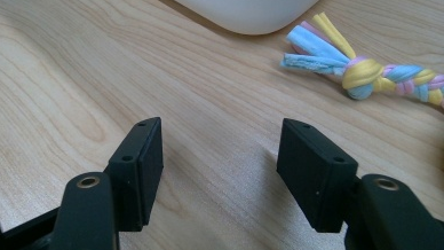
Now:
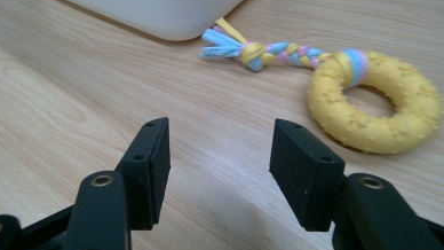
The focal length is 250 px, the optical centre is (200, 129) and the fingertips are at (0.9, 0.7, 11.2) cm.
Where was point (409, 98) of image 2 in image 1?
out of view
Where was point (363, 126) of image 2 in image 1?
out of view
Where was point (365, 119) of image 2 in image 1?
out of view
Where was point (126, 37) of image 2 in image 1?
[168, 16]
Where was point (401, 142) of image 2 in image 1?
out of view
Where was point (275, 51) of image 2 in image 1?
[398, 77]
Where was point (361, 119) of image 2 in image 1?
out of view
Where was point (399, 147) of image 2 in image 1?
out of view
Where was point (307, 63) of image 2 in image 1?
[437, 101]
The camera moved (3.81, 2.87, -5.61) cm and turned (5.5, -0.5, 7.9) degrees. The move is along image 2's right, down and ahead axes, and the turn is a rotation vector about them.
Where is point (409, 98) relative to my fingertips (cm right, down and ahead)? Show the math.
Same point in image 1: out of view, so can't triangulate
Depth by eye ≈ 13.9 cm
Right of the camera = (x − centre x) × depth / focal length = (409 − 200) × 13.9 / 250 = 11.6 cm
Down from the camera = (y − centre y) × depth / focal length = (98 − 129) × 13.9 / 250 = -1.7 cm
From the fingertips = (right, down, depth) − fingertips = (11.6, -1.7, 13.9) − (0.9, 0.7, 11.2) = (10.7, -2.4, 2.7) cm
Is that point where the fingertips would close? no
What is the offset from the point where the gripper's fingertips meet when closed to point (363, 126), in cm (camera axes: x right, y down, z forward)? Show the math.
Same point in image 1: out of view, so can't triangulate
Depth by eye ≈ 12.9 cm
Right of the camera = (x − centre x) × depth / focal length = (363 − 200) × 12.9 / 250 = 8.4 cm
Down from the camera = (y − centre y) × depth / focal length = (126 − 129) × 12.9 / 250 = -0.2 cm
From the fingertips = (right, down, depth) − fingertips = (8.4, -0.2, 12.9) − (0.9, 0.7, 11.2) = (7.5, -0.9, 1.7) cm
Is that point where the fingertips would close? no
